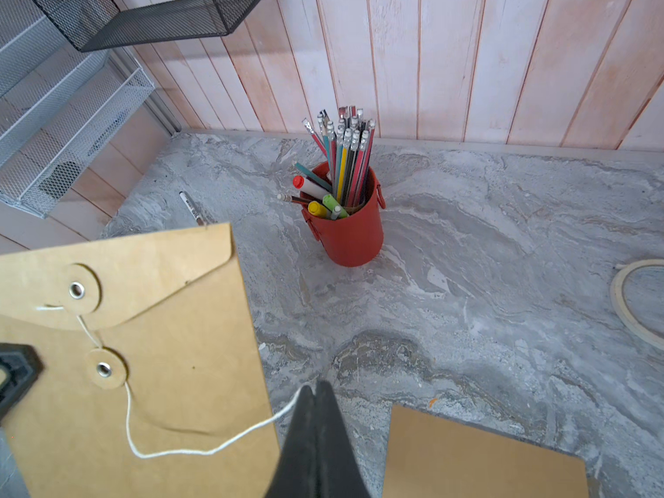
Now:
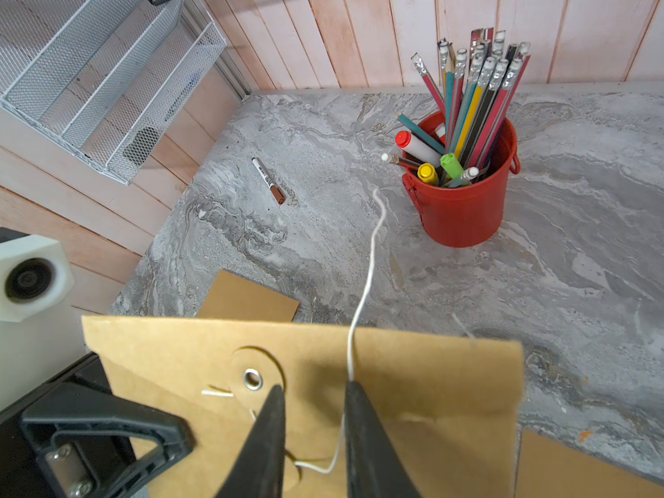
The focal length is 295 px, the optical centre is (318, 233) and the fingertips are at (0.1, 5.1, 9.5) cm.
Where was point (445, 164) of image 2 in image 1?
[325, 202]
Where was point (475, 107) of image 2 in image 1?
[344, 162]
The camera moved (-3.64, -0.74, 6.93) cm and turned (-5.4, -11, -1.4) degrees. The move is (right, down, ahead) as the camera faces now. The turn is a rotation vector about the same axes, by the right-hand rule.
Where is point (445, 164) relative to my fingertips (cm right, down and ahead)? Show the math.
In image 1: (325, 202)
Lens distortion: small
Without the rotation = (325, 202) rotated by (5.4, 11, 1.4) degrees = (384, 173)
Disparity in x = 384 - 445 = -61 px
Pixels from centre = 384 - 318 = 66 px
Depth = (focal length * move right - pixels from centre * move ahead) / disparity = (295 * (-3.64) - 66 * 6.93) / (-61) = (-1073.8 - 457.38) / (-61) = -1531.18 / (-61) = 25.1 cm
Right of the camera: about 10.9 cm
Down from the camera: about -5.5 cm
From the fingertips = (right, down, depth) - fingertips = (10.9, -5.5, 25.1) - (0.1, 5.1, 9.5) = (10.8, -10.6, 15.6) cm
Between the fingers? no
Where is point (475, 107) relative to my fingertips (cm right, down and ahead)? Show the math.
In image 1: (344, 162)
Lens distortion: small
Without the rotation = (344, 162) rotated by (5.4, 11, 1.4) degrees = (407, 130)
Disparity in x = 407 - 475 = -68 px
Pixels from centre = 407 - 318 = 89 px
Depth = (focal length * move right - pixels from centre * move ahead) / disparity = (295 * (-3.64) - 89 * 6.93) / (-68) = (-1073.8 - 616.77) / (-68) = -1690.57 / (-68) = 24.9 cm
Right of the camera: about 13.3 cm
Down from the camera: about -9.9 cm
From the fingertips = (right, down, depth) - fingertips = (13.3, -9.9, 24.9) - (0.1, 5.1, 9.5) = (13.2, -15.0, 15.4) cm
Between the fingers? no
